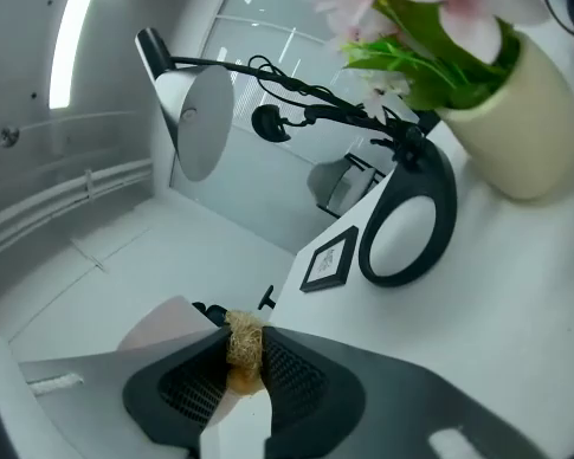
Which lies at a shorter distance from the camera: the point at (117, 376) or the point at (354, 149)?
the point at (117, 376)
Is the point at (131, 291) more remote from the camera than the point at (221, 162)?
no
Is the point at (185, 161) or is the point at (285, 115) the farther one from the camera?
the point at (285, 115)
distance from the point at (185, 161) to the point at (131, 291)?
1.64 meters
